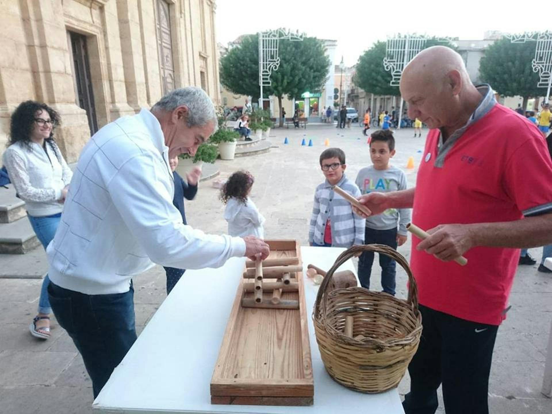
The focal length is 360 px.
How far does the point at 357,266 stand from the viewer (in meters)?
3.92

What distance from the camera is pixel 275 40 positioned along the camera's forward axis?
25875 millimetres

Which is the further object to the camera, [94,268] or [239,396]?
[94,268]

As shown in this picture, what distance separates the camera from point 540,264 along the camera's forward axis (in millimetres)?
4141

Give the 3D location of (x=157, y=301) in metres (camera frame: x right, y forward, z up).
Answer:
(-1.13, 3.43, -0.90)

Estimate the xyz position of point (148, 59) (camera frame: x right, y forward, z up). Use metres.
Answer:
(-3.93, 11.12, 4.55)

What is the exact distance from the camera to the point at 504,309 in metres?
1.52

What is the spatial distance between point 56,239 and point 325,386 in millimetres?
1216

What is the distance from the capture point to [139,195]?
1.29 metres

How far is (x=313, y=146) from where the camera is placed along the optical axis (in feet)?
54.3

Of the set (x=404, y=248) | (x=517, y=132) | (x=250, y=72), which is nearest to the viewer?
(x=517, y=132)

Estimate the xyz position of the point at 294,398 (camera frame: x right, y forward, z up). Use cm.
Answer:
(6, 115, -61)

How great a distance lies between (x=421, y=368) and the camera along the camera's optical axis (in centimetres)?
184

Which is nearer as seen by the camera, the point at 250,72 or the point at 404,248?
the point at 404,248

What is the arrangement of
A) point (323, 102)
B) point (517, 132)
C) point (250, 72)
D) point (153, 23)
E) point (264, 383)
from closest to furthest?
point (264, 383) < point (517, 132) < point (153, 23) < point (250, 72) < point (323, 102)

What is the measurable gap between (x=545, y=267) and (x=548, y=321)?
1218 millimetres

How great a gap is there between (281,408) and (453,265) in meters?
0.92

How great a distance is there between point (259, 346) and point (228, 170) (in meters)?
9.22

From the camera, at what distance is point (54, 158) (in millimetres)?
3082

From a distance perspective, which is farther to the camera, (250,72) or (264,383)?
(250,72)

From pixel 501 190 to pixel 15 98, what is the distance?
745 centimetres

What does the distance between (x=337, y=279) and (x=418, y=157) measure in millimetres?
12358

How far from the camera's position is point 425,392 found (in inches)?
74.1
